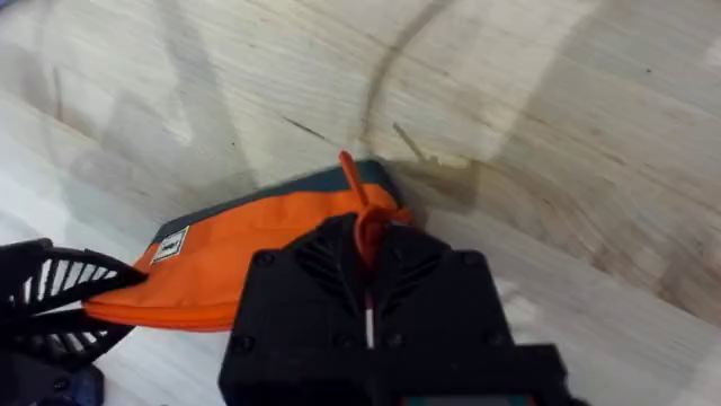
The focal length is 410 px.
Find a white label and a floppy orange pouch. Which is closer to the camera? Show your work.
White label: at (171, 244), depth: about 27.5 cm
Floppy orange pouch: at (194, 261), depth: about 24.1 cm
Compare the depths: 24.1 < 27.5
Answer: floppy orange pouch
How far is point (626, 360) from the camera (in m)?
0.24
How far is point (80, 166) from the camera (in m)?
0.35
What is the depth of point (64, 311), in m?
0.25
